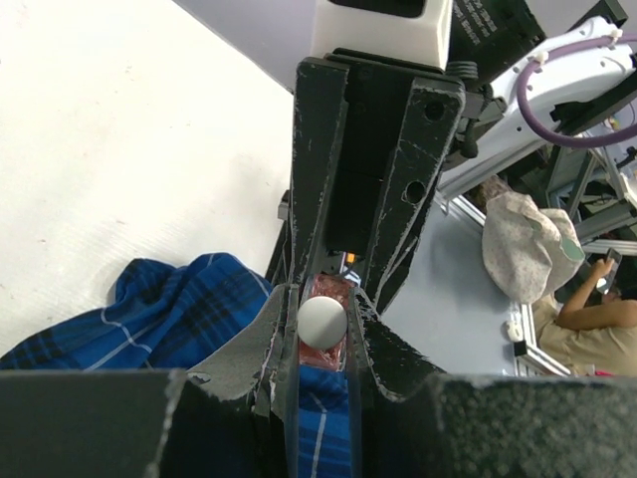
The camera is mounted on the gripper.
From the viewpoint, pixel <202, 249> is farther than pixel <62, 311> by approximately 0.111 m.
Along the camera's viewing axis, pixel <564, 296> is 1.603 m out.
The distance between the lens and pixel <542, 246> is 0.794 m.
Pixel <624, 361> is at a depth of 1.268 m.
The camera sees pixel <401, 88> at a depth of 0.181 m.
